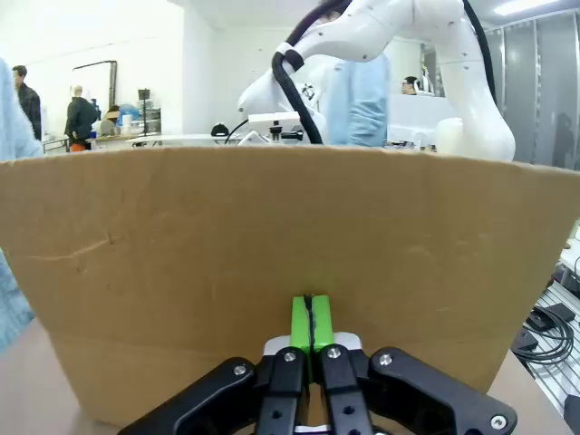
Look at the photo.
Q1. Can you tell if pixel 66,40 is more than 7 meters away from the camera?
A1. No.

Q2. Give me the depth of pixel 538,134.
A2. 2.58 meters.

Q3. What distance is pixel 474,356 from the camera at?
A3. 0.19 meters.

